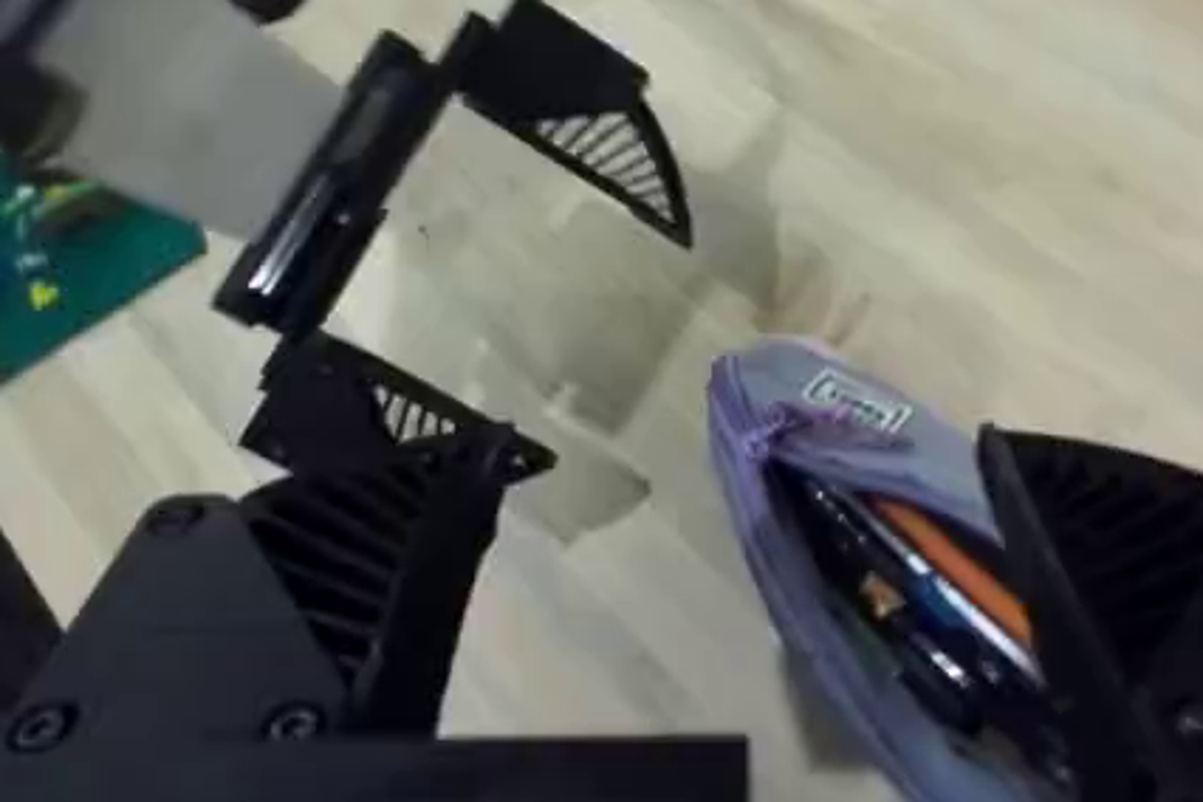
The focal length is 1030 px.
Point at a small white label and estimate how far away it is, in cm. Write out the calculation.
Position in the image: (876, 410)
Edges: (812, 381), (902, 422)
Size in the image = √((902 - 812)² + (422 - 381)²) = 99 px
True size ≈ 3.8 cm
Depth = focal length · true size / size in the image = 1030 · 3.8 / 99 = 39.5 cm
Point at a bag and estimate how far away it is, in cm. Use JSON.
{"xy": [809, 422], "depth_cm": 36.5}
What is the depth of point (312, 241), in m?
0.333
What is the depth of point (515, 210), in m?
0.533
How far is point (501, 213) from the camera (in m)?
0.535
